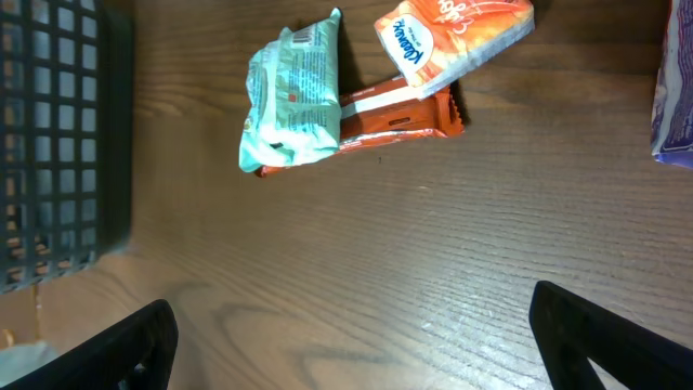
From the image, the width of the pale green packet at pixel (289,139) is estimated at 64 millimeters.
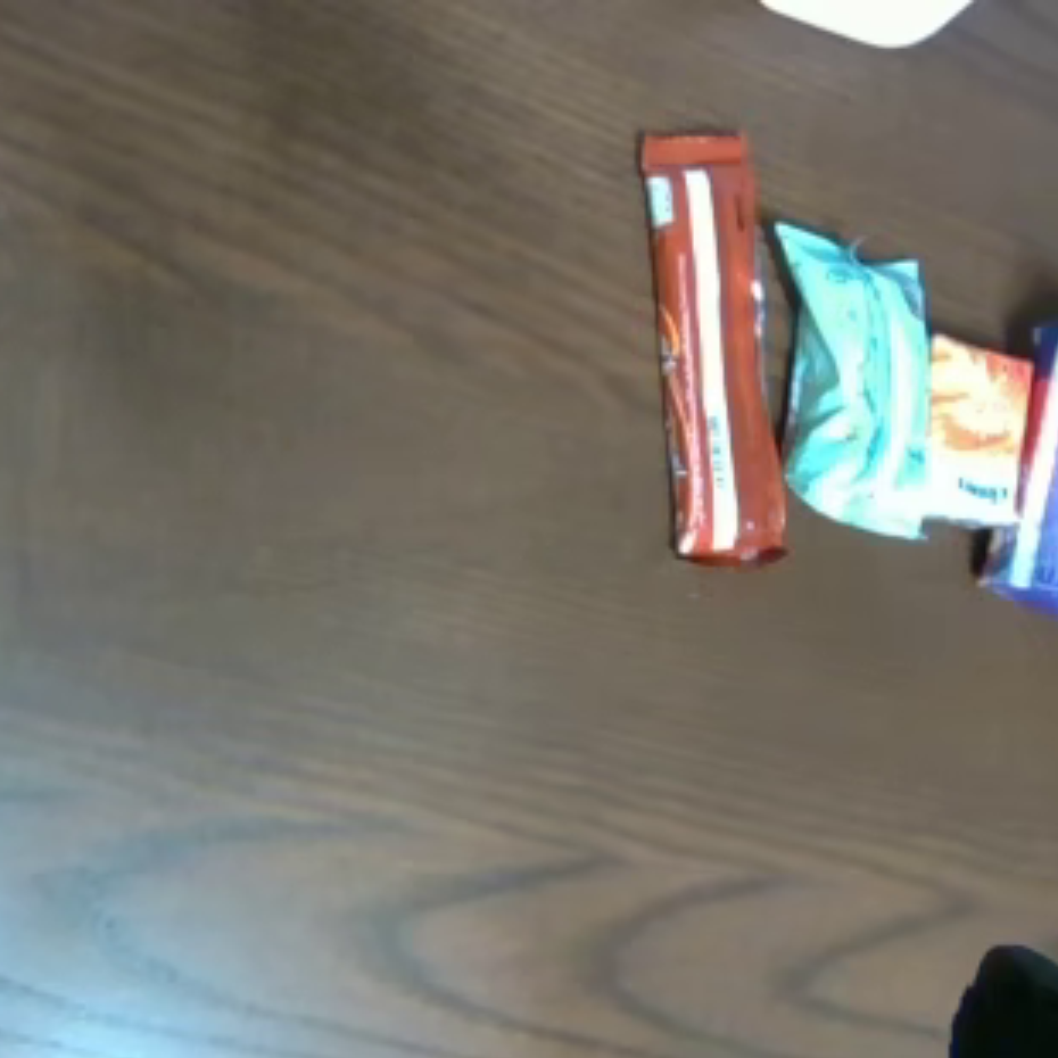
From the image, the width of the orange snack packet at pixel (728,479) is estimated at 40 millimeters.
